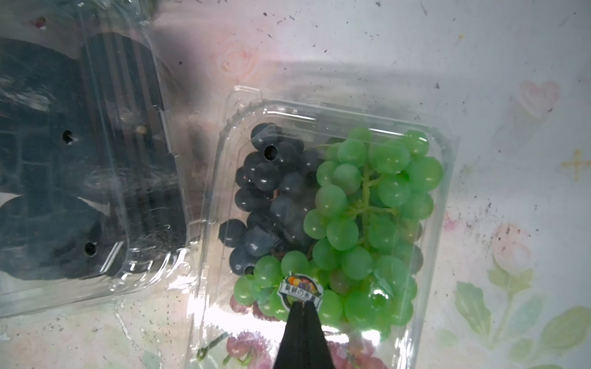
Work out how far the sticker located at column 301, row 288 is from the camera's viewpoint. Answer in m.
roughly 0.113 m
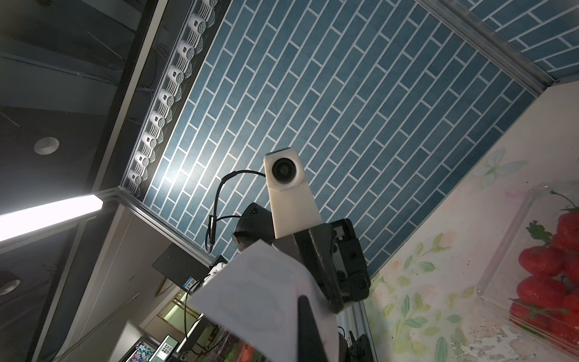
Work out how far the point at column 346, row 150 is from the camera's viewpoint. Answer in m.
roughly 0.641 m
